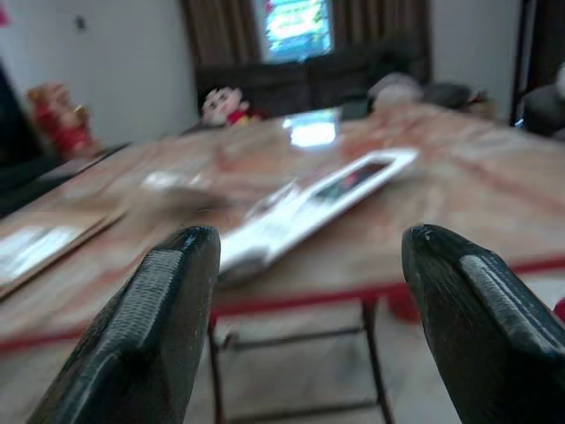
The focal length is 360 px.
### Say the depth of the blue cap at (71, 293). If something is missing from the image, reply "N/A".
N/A

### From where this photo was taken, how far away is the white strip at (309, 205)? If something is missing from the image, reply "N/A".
337 millimeters

